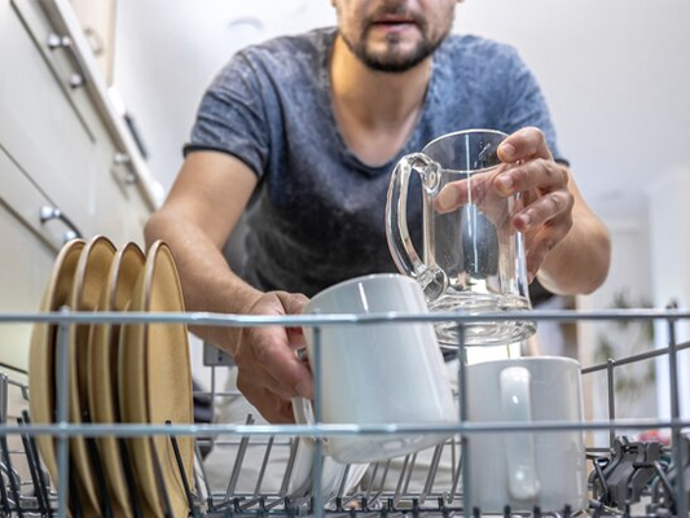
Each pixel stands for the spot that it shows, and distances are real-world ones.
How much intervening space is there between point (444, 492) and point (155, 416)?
229 mm

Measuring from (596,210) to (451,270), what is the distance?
23.3 ft

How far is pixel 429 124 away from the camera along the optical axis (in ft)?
3.90

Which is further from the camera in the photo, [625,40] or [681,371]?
[681,371]

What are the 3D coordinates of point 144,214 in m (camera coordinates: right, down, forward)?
(-0.53, -0.12, 2.56)

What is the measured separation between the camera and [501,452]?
18.9 inches

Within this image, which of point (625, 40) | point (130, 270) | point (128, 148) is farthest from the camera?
point (625, 40)

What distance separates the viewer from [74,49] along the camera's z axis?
1.48 metres

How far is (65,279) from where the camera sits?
18.5 inches

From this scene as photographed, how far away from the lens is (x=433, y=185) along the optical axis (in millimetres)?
621

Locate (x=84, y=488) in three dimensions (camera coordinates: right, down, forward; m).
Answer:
(-0.11, 0.10, 0.42)

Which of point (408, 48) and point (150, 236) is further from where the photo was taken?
point (408, 48)

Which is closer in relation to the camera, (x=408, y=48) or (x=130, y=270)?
(x=130, y=270)

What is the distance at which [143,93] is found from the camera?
12.8ft

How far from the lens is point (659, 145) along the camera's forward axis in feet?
19.4

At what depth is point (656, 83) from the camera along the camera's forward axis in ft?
15.9

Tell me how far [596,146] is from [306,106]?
16.1 feet

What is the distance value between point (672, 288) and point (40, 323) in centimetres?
673

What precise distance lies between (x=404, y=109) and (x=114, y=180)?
0.94m

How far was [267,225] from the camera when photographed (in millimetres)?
1277

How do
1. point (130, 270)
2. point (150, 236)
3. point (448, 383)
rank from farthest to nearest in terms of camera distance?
point (150, 236), point (130, 270), point (448, 383)

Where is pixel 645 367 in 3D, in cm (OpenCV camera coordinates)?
(229, 83, 760)

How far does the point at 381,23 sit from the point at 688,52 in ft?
12.2
